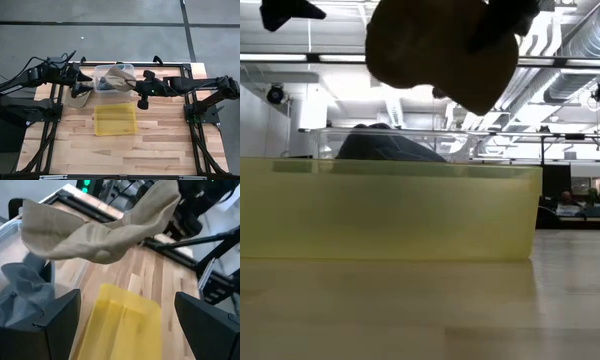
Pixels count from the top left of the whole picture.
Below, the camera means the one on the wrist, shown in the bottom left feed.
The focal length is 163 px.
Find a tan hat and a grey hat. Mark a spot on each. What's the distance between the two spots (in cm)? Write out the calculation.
Tan hat: pixel (98, 235), depth ≈ 18.1 cm
Grey hat: pixel (26, 280), depth ≈ 25.5 cm
Offset across the image ≈ 13.6 cm
Depth offset = 25.5 - 18.1 = 7.4 cm
Distance = sqrt(offset across the image^2 + depth offset^2) = sqrt(13.6^2 + 7.4^2) = 15.5 cm
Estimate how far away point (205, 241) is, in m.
0.691
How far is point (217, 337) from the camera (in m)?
0.070
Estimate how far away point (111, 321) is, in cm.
46.1
